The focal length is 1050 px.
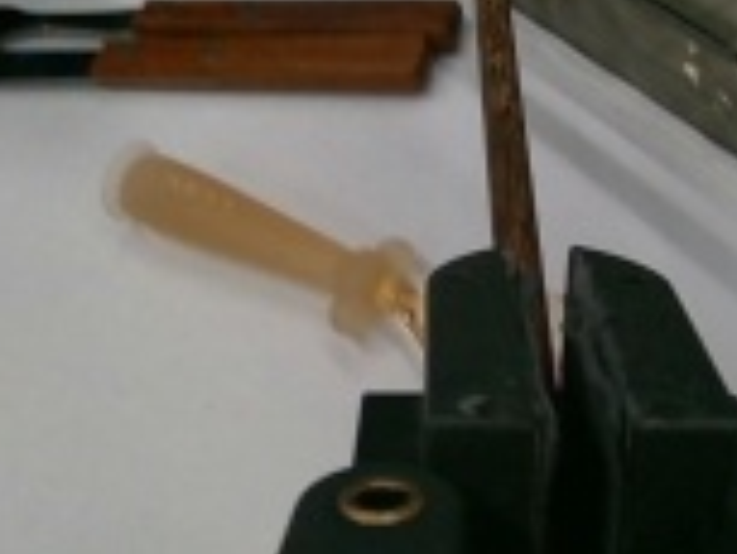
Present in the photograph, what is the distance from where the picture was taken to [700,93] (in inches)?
9.59

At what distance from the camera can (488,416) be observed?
0.072m

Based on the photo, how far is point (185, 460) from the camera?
0.748 ft

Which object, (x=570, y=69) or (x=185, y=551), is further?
(x=570, y=69)

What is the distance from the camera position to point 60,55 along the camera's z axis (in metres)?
0.313

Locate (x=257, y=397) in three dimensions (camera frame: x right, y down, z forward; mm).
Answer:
(-24, 26, 234)

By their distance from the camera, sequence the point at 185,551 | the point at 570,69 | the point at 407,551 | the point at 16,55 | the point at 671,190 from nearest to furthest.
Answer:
the point at 407,551 < the point at 185,551 < the point at 671,190 < the point at 570,69 < the point at 16,55

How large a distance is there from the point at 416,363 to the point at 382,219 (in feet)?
0.143

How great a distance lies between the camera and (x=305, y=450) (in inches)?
8.77

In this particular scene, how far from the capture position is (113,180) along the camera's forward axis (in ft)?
0.938

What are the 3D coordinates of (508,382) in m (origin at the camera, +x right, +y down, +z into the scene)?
(0.010, 0.008, 0.077)

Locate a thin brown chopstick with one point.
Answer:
(503, 113)

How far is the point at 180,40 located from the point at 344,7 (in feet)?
0.158

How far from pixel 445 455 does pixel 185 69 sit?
0.786 feet

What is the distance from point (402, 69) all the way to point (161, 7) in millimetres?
84

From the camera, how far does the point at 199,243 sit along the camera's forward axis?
25.3 centimetres

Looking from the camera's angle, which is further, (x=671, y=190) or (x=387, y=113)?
(x=387, y=113)

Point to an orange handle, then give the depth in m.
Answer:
(257, 238), 0.246 m

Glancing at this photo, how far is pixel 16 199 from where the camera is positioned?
0.289 meters
